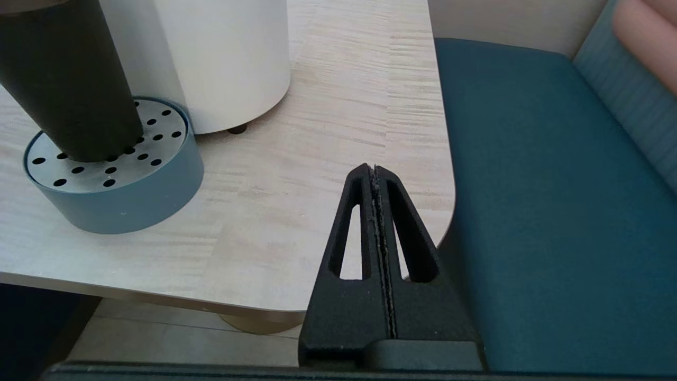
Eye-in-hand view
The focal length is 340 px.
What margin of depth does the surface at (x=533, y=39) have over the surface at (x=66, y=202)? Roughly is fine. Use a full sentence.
The difference in camera distance, the surface at (x=533, y=39) minus the surface at (x=66, y=202), is 100 centimetres.
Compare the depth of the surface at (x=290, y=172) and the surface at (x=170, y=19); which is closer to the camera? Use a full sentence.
Looking at the surface at (x=290, y=172) and the surface at (x=170, y=19), the camera sits closer to the surface at (x=170, y=19).
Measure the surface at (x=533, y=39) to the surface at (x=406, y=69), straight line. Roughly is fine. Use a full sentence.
The distance separating the surface at (x=533, y=39) and the surface at (x=406, y=69) is roughly 108 centimetres.
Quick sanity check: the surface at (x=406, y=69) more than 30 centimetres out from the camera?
Yes.
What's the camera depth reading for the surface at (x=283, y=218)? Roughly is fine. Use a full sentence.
The surface at (x=283, y=218) has a depth from the camera of 28 centimetres.
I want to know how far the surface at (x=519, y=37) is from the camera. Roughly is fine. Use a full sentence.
The estimated depth of the surface at (x=519, y=37) from the camera is 124 centimetres.
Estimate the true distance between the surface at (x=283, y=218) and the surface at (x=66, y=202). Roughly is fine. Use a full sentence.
Between the surface at (x=283, y=218) and the surface at (x=66, y=202), the distance is 16 centimetres.
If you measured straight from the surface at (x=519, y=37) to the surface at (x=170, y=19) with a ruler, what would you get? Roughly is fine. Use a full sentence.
A straight line from the surface at (x=519, y=37) to the surface at (x=170, y=19) would be 134 centimetres long.
